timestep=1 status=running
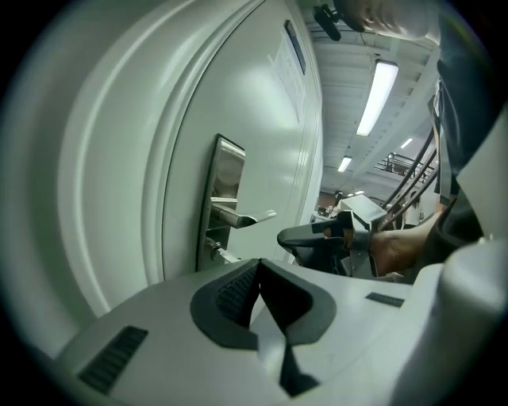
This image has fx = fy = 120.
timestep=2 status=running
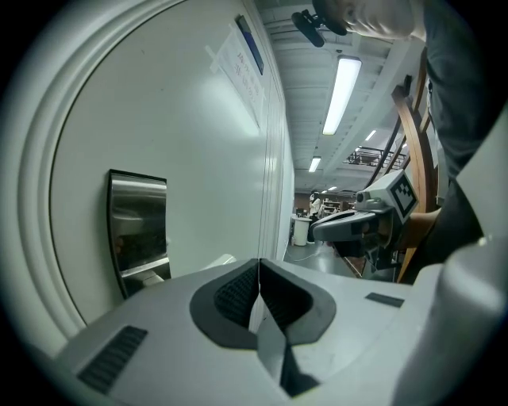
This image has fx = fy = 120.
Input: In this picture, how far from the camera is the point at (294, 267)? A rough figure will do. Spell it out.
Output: Eight centimetres
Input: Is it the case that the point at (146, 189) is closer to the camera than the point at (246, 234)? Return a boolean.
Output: True
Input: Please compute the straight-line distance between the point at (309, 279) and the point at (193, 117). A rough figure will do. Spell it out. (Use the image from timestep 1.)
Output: Twenty-two centimetres
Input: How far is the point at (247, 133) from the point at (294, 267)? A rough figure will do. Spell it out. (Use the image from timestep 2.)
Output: Forty-one centimetres
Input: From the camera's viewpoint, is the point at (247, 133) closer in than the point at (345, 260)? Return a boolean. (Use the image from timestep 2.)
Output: True
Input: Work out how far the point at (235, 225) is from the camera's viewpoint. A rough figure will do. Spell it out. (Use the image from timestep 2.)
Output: Thirty-five centimetres
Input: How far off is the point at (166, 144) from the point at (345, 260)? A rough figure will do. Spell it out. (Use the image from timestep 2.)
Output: Three hundred twenty-four centimetres
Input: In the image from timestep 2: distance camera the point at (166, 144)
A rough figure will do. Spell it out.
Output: Thirteen centimetres
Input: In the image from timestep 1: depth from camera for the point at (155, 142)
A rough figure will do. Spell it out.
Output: Ten centimetres
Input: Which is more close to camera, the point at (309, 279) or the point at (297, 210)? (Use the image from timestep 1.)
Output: The point at (309, 279)
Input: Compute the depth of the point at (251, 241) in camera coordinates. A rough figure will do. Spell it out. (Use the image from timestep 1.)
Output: Thirty-six centimetres
